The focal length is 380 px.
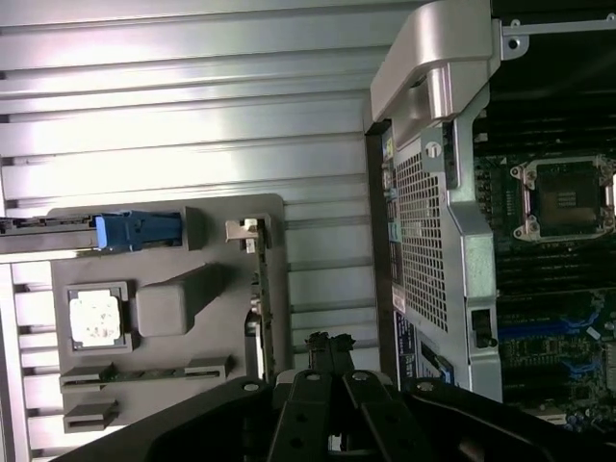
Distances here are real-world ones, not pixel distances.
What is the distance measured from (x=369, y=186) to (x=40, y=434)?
39.6cm

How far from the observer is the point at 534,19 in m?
0.19

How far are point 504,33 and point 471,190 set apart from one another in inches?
3.18

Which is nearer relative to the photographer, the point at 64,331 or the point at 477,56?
the point at 477,56

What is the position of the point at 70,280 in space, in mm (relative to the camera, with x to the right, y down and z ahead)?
(-219, 42, 349)

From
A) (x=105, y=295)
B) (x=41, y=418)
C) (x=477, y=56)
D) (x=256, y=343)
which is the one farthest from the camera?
(x=41, y=418)

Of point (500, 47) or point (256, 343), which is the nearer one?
point (500, 47)

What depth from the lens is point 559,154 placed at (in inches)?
13.49

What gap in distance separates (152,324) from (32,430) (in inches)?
10.78

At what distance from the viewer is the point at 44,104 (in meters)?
0.35

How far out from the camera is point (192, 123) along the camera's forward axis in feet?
1.17

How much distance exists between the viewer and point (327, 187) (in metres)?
0.36

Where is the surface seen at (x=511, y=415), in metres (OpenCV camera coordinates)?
(0.048, 0.042, 0.088)

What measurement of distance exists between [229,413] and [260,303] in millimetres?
186

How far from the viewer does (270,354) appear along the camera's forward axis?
305 millimetres

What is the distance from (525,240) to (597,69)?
0.474ft

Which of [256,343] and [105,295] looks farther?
[105,295]

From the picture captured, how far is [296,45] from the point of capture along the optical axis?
352mm

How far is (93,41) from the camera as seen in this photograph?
352mm

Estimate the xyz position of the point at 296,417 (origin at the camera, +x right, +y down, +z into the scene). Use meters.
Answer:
(-0.002, 0.041, 0.084)

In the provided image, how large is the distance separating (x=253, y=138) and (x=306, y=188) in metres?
0.07

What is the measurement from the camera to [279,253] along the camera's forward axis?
0.36 metres

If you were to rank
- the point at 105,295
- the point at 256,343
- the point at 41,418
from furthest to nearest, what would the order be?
the point at 41,418, the point at 105,295, the point at 256,343
